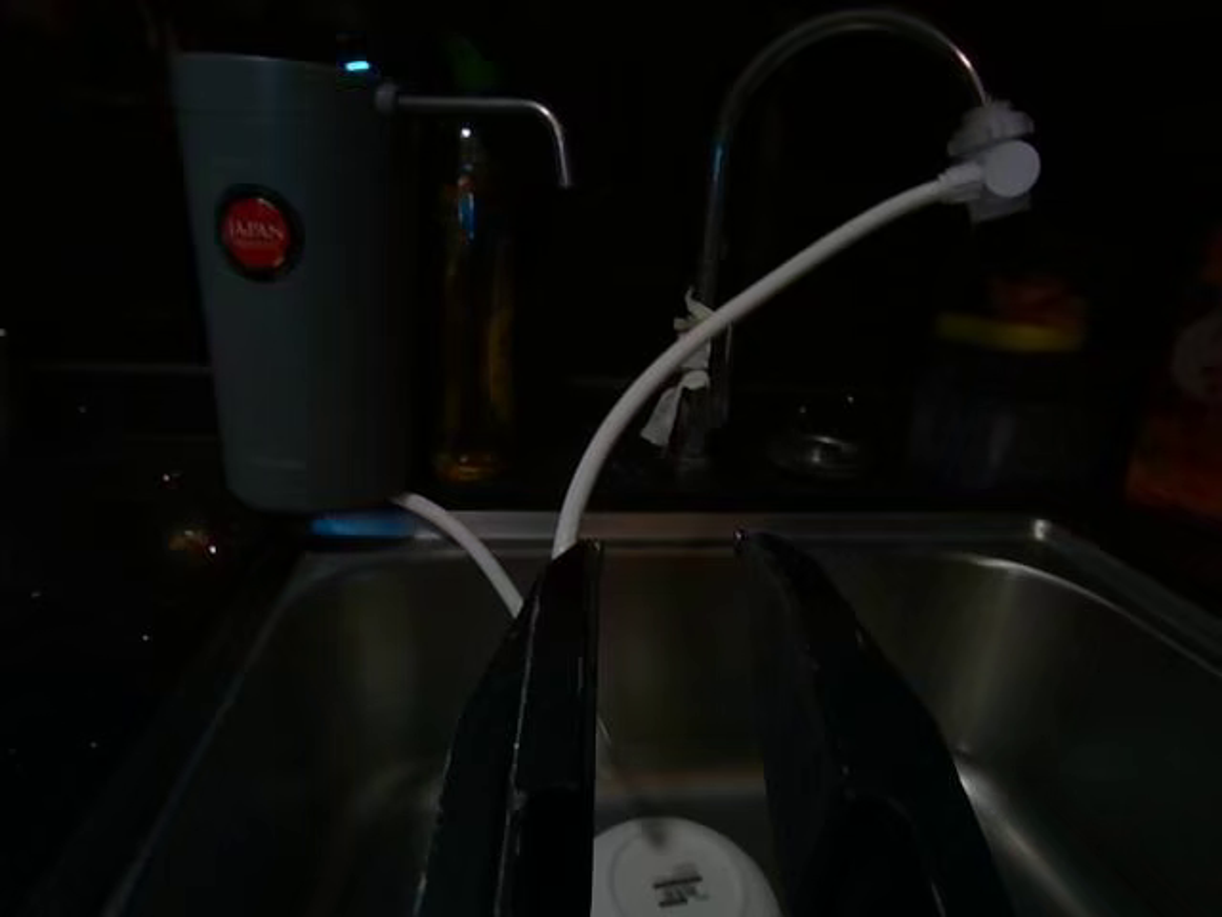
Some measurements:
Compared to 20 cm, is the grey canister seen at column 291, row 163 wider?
No.
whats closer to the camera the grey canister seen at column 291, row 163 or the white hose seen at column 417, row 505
The grey canister.
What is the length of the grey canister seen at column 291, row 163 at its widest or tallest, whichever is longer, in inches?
9.5 in.
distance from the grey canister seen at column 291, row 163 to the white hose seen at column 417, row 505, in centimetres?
21.6 cm.
